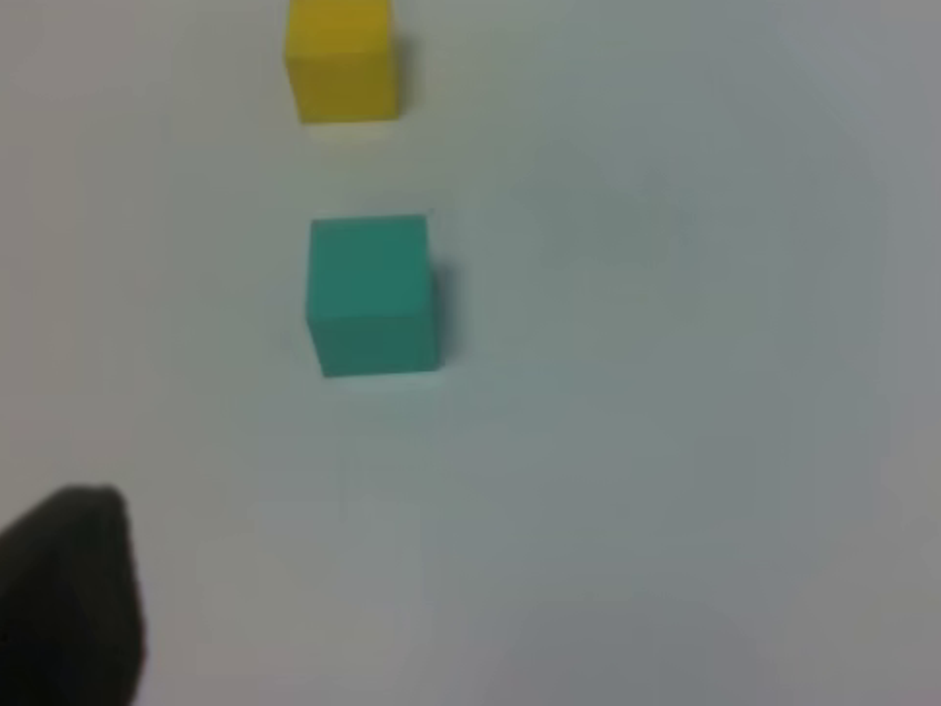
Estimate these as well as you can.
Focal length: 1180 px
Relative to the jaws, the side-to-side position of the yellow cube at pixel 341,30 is 0.06 metres left.
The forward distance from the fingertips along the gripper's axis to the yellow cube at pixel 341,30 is 0.35 metres.
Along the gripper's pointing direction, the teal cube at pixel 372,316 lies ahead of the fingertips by 0.24 metres.
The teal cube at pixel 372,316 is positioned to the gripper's left.
